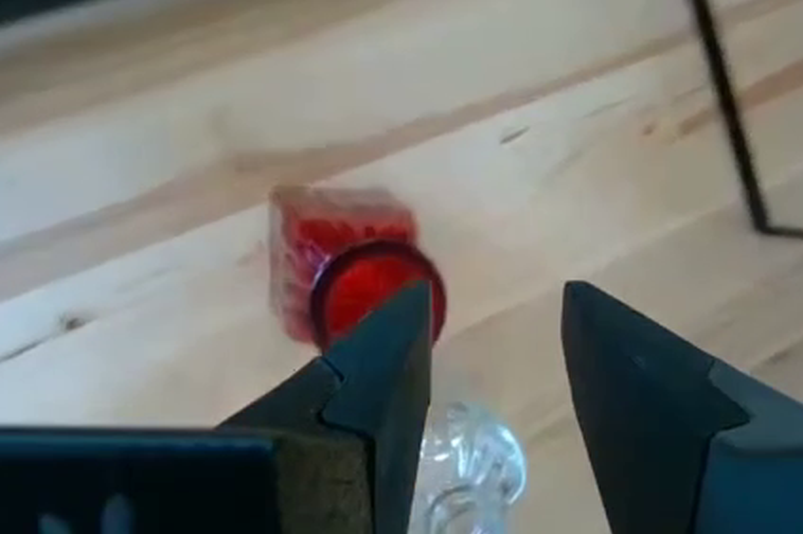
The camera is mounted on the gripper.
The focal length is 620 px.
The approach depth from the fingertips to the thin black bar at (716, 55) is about 9.0in.
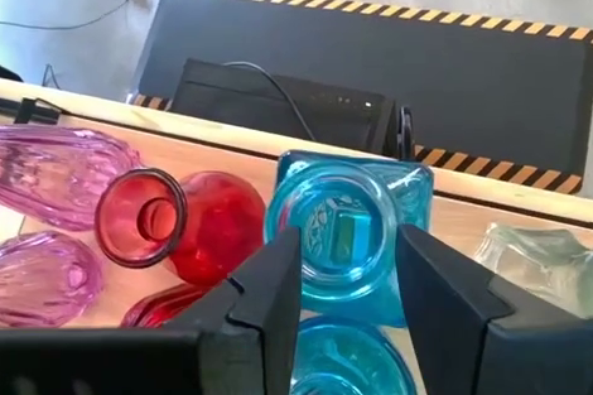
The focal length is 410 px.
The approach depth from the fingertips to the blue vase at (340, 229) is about 0.9in.
